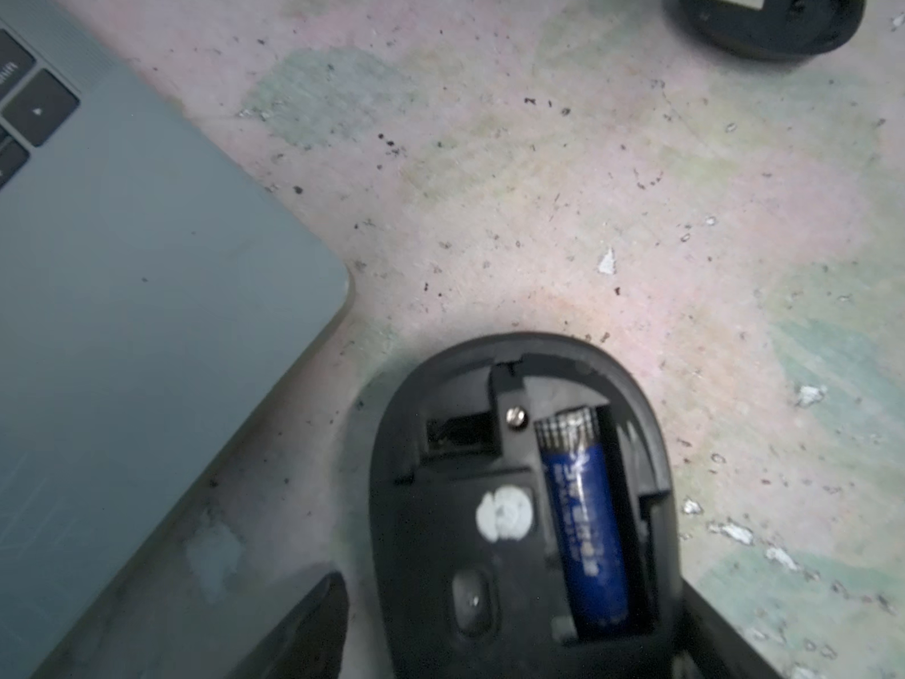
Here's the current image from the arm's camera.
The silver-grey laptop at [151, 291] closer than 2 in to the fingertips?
no

